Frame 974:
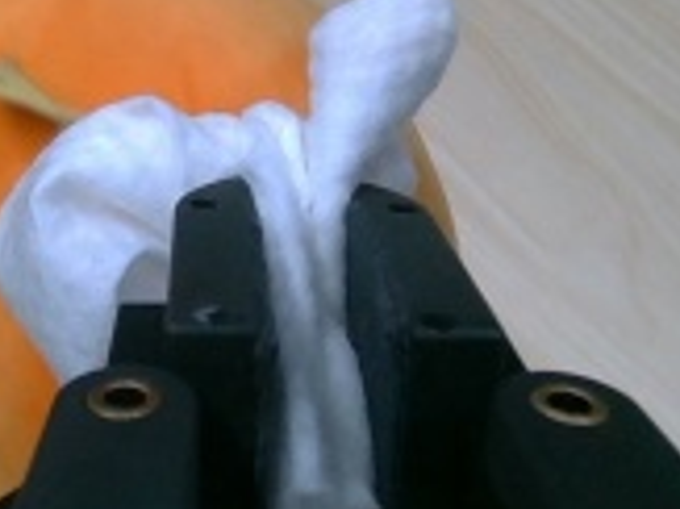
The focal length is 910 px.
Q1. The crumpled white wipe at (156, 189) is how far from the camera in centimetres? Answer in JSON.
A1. {"answer_cm": 9.3}

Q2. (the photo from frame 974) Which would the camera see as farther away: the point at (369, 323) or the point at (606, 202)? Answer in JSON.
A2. {"answer": "point at (606, 202)"}

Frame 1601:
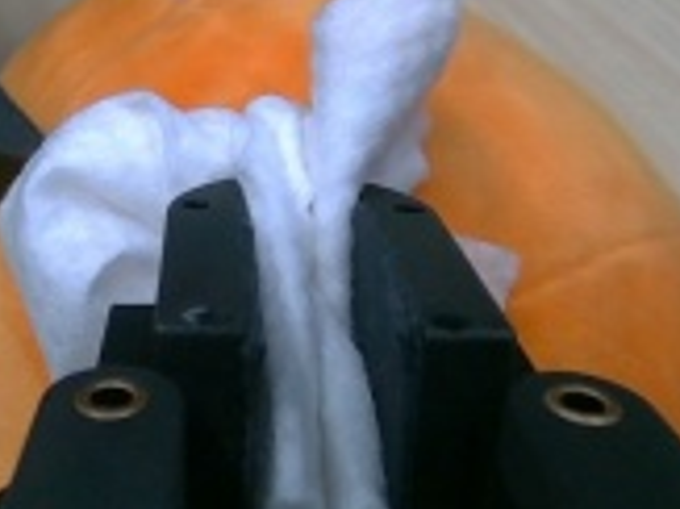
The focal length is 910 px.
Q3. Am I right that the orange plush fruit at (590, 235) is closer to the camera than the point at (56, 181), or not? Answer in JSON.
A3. {"answer": false}

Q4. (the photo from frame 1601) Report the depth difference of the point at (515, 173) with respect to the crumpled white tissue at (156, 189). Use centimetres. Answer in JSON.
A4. {"answer_cm": 2.4}

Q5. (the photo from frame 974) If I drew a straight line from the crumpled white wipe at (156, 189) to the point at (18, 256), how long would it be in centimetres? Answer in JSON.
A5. {"answer_cm": 1.6}

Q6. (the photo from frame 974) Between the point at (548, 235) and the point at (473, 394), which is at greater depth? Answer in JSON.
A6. {"answer": "point at (548, 235)"}

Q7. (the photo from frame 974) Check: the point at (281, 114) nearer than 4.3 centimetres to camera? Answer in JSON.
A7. {"answer": false}

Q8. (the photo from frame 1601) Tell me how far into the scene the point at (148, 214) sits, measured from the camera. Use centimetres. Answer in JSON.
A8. {"answer_cm": 9.0}

